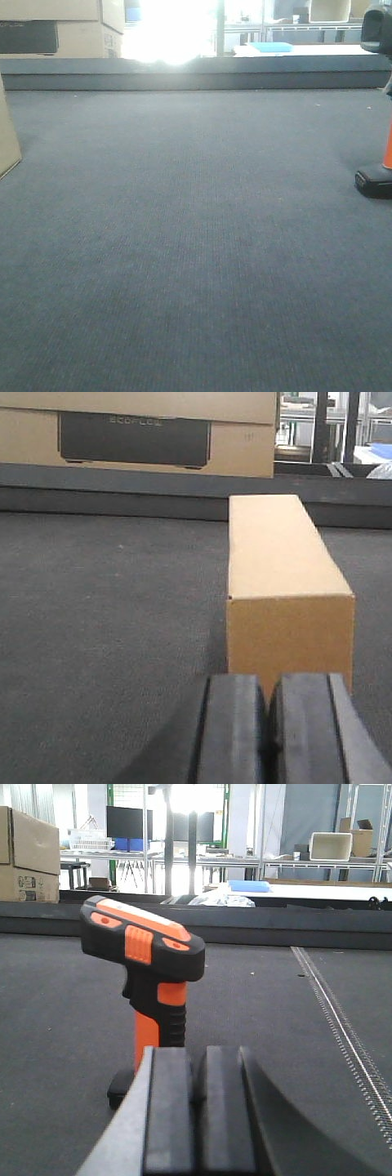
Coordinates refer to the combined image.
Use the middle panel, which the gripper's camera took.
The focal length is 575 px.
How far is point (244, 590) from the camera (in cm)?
30.3
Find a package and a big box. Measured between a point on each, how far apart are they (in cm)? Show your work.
Package: at (288, 590), depth ≈ 30.2 cm
Big box: at (132, 404), depth ≈ 105.9 cm
Offset across the image ≈ 38.0 cm
Depth offset = 105.9 − 30.2 = 75.7 cm
Distance = √(offset across the image² + depth offset²) = √(38.0² + 75.7²) = 84.7 cm
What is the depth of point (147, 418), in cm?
106.7
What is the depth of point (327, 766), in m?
0.09
